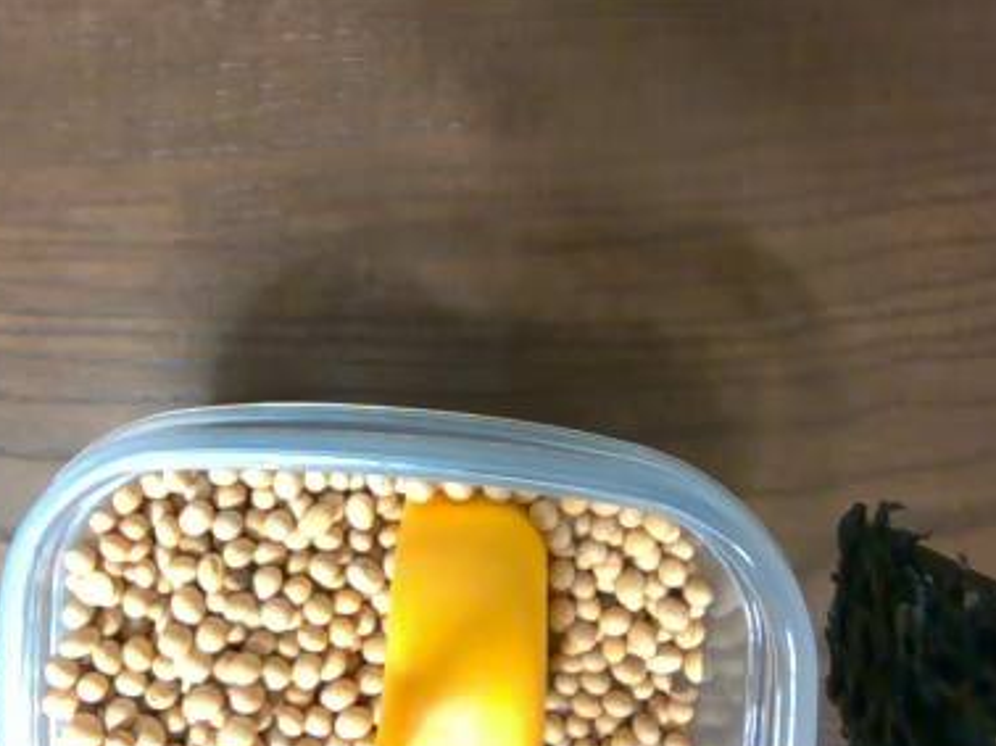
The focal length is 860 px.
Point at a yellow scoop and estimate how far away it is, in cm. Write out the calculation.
Position in the image: (457, 744)
Opposite edges: (389, 645), (544, 664)
Apparent size = sqrt((544 - 389)**2 + (664 - 645)**2) = 156 px
Physical size ~ 3.1 cm
Depth = focal length * physical size / apparent size = 860 * 3.1 / 156 = 17.1 cm
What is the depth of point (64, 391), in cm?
24.3
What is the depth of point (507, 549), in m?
0.174
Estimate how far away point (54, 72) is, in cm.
23.7
